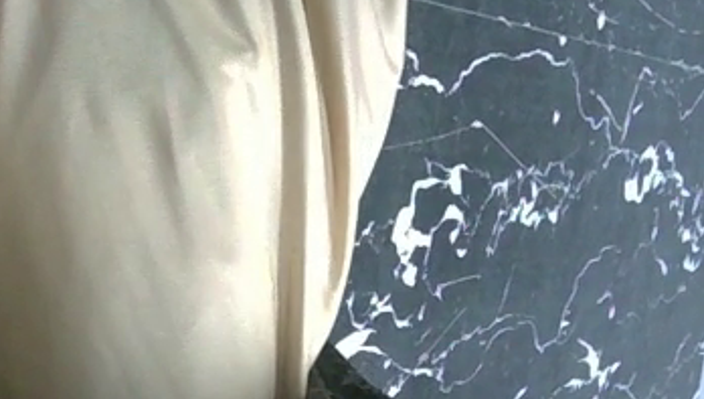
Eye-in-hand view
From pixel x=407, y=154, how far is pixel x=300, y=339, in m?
0.142 m

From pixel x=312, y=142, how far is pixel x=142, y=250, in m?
0.025 m

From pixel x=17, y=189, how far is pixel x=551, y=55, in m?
0.251 m

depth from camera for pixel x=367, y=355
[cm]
24.3 cm

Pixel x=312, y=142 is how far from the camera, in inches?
4.2 in

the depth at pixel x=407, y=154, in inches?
9.7 in

